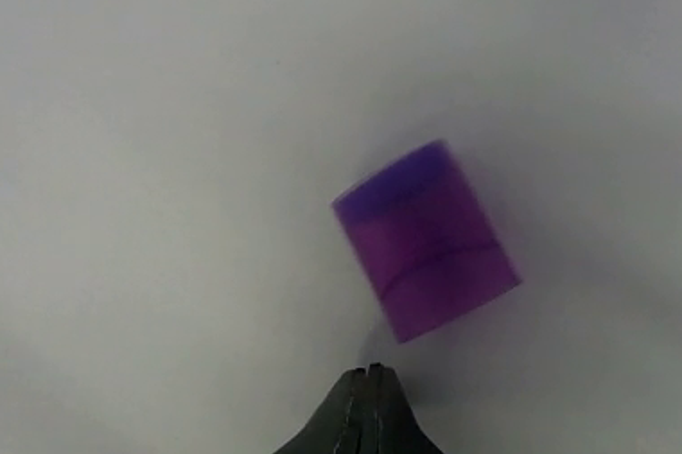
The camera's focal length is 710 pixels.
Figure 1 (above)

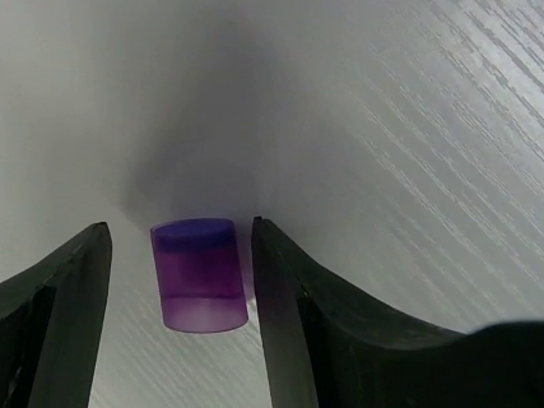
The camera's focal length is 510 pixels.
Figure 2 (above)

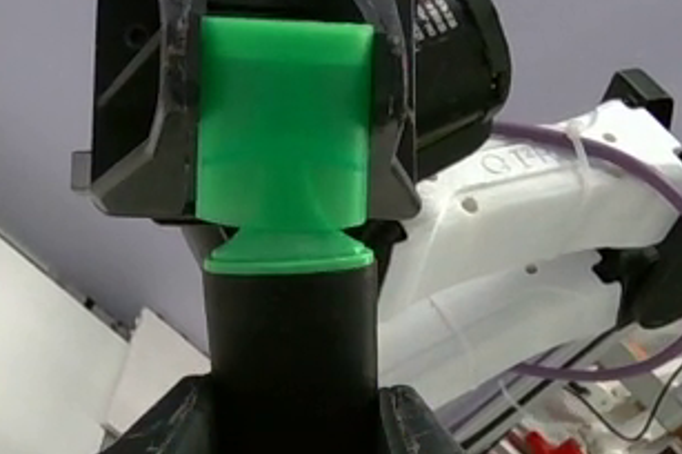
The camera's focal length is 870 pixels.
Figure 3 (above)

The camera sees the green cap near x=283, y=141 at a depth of 0.127 meters.
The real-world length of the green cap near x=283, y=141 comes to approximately 0.036 meters.
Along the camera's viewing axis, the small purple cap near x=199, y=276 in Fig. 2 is 0.141 meters out.
